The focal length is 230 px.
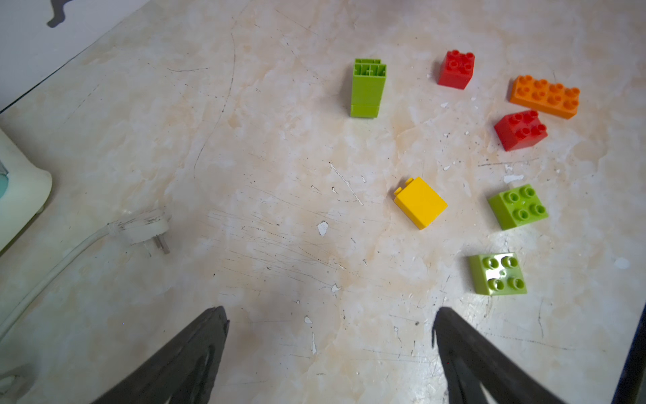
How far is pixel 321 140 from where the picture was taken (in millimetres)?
264

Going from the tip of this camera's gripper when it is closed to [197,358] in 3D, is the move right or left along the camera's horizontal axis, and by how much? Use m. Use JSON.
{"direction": "left", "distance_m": 0.046}

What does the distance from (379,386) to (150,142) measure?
347 millimetres

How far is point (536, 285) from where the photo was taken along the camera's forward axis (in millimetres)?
203

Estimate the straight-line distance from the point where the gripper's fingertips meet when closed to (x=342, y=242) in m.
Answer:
0.133

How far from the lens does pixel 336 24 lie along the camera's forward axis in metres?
0.321

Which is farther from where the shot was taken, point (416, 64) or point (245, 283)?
point (416, 64)

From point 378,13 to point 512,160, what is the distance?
0.257 m

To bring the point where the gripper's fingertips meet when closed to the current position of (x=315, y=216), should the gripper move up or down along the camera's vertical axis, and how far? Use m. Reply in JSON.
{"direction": "up", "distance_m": 0.028}

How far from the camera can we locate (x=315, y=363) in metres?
0.196

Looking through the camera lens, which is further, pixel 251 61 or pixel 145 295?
pixel 251 61

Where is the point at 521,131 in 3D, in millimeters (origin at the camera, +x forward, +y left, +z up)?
(226, -198, 58)

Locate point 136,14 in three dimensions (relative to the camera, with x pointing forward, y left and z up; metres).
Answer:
(0.355, 0.300, 0.265)

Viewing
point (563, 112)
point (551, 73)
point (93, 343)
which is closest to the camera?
point (93, 343)

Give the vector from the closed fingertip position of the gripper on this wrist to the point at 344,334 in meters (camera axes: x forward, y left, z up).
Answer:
(0.106, -0.017, -0.068)

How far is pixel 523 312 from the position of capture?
0.197 metres

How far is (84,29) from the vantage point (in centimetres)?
35.3

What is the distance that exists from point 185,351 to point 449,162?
26.2cm

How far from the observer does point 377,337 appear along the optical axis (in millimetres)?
199

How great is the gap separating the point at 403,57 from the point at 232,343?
36.1 centimetres

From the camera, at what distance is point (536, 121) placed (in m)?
0.234

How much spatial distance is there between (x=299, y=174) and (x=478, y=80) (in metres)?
0.245

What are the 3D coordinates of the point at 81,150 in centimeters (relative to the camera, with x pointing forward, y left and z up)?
(28.0, 30.5, 5.0)

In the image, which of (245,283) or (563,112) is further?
(563,112)

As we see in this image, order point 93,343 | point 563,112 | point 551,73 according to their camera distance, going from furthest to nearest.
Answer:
1. point 551,73
2. point 563,112
3. point 93,343

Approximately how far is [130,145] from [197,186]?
4.30 inches

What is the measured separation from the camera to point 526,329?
7.62 inches
